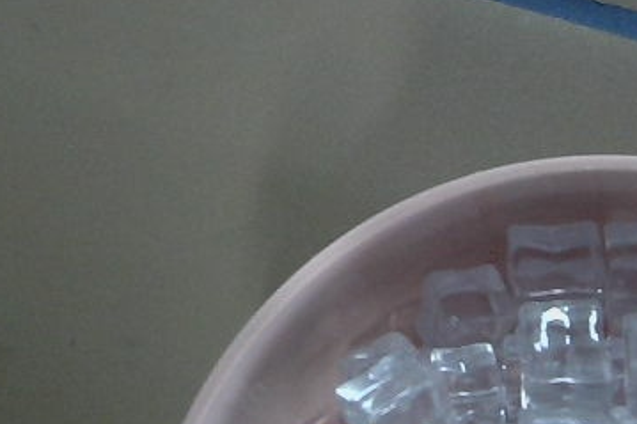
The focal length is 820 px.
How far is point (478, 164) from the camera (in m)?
0.281
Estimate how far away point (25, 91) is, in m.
0.291
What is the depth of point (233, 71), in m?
0.288
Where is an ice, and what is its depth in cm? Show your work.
Position in the image: (465, 306)
Endpoints: (419, 311), (514, 300)
Apparent size = √((514 - 419)² + (311 - 300)²) = 96 px
Actual size ≈ 2.8 cm
Depth = focal length × actual size / apparent size = 820 × 2.8 / 96 = 23.9 cm
